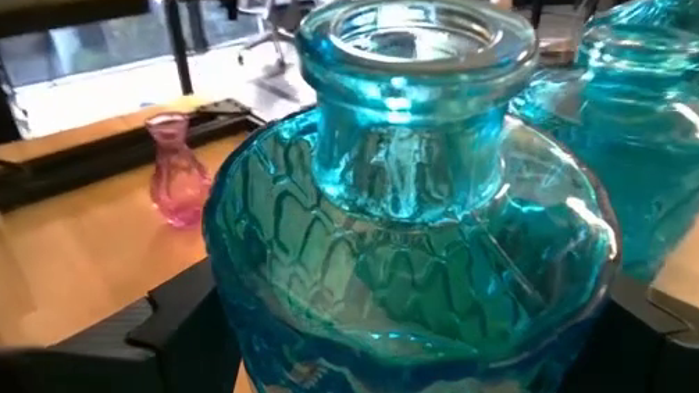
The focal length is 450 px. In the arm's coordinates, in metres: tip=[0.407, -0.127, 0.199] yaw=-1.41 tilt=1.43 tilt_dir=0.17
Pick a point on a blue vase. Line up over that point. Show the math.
Blue vase: pixel (412, 236)
Where the gripper would land: below the image
Gap right in the image ≈ 0.001 m
Gap up in the image ≈ -0.033 m (measured parallel to the ground, though from here the point appears above the landing spot)
Image right, in the arm's axes = (cos(yaw), sin(yaw)) = (cos(-1.41), sin(-1.41)) = (0.160, -0.987)
Image up, in the arm's axes = (-sin(yaw), cos(yaw)) = (0.987, 0.160)
Move = gap right * image right + gap up * image up = 0.001 * (0.160, -0.987) + (-0.033) * (0.987, 0.160) = (-0.032, -0.006) m
New position = tip + move = (0.407, -0.127) + (-0.032, -0.006) = (0.375, -0.133) m
Length of the move = sqrt((-0.032)^2 + (-0.006)^2) = 0.033 m
Lined up already (within 0.02 m)? 0.033 >= 0.02, so no
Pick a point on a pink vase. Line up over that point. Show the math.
Pink vase: pixel (181, 179)
Where the gripper would land: below the image
Gap right in the image ≈ -0.171 m
Gap up in the image ≈ 0.289 m
Image right, in the arm's axes = (cos(yaw), sin(yaw)) = (cos(-1.41), sin(-1.41)) = (0.160, -0.987)
Image up, in the arm's axes = (-sin(yaw), cos(yaw)) = (0.987, 0.160)
Move = gap right * image right + gap up * image up = -0.171 * (0.160, -0.987) + 0.289 * (0.987, 0.160) = (0.258, 0.215) m
New position = tip + move = (0.407, -0.127) + (0.258, 0.215) = (0.665, 0.088) m
Length of the move = sqrt(0.258^2 + 0.215^2) = 0.336 m
Lined up already (within 0.02 m)? 0.336 >= 0.02, so no
